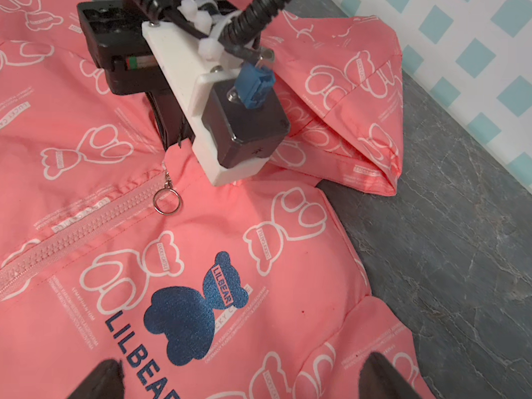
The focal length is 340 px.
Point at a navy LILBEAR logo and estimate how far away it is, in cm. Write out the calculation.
Location: (179, 315)
Opposite edges: (163, 334), (241, 286)
Apparent size = √((241 − 163)² + (334 − 286)²) = 92 px
Physical size ≈ 5.7 cm
Distance from the camera = focal length × physical size ÷ apparent size = 340 × 5.7 ÷ 92 = 21.1 cm
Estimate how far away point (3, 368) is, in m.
0.185
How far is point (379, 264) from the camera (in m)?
0.275
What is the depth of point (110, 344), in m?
0.201
